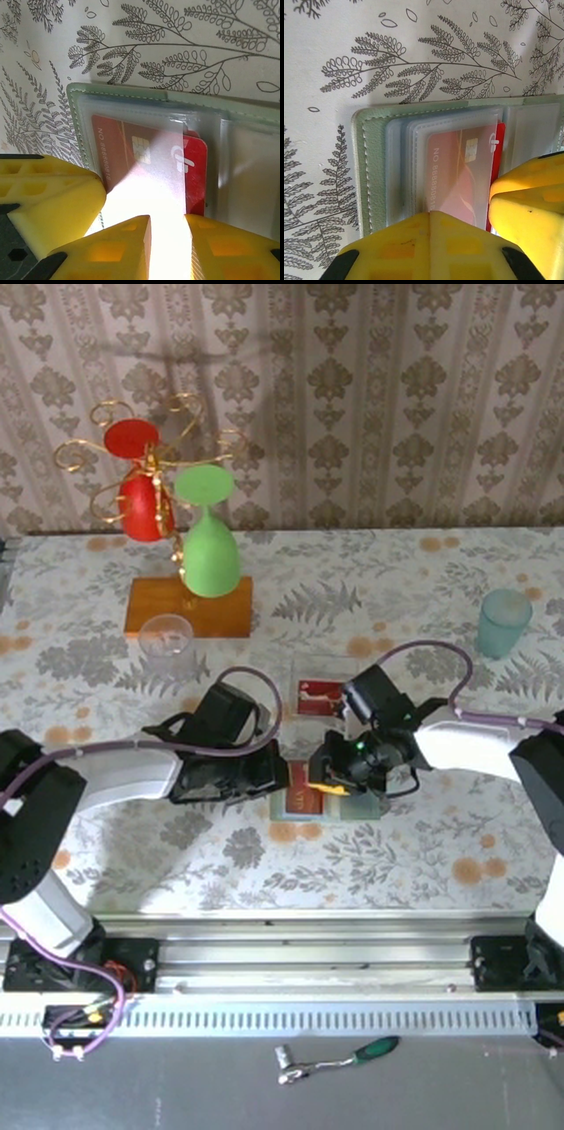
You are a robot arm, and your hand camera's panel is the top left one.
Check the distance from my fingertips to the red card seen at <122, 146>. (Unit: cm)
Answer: 3.8
